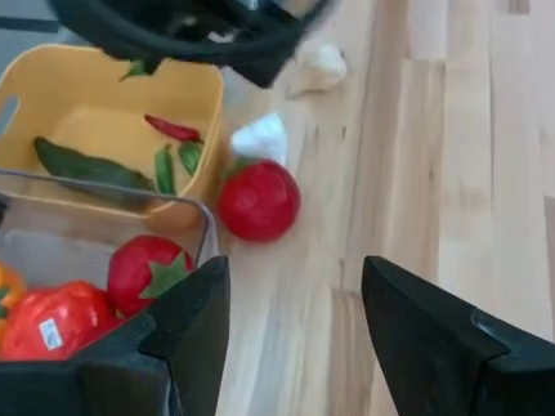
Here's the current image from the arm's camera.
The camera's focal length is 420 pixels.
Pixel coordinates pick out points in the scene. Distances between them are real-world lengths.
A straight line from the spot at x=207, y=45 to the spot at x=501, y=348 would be 22 cm long.
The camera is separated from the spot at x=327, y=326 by 34 cm.
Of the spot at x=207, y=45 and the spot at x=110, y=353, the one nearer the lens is the spot at x=110, y=353.
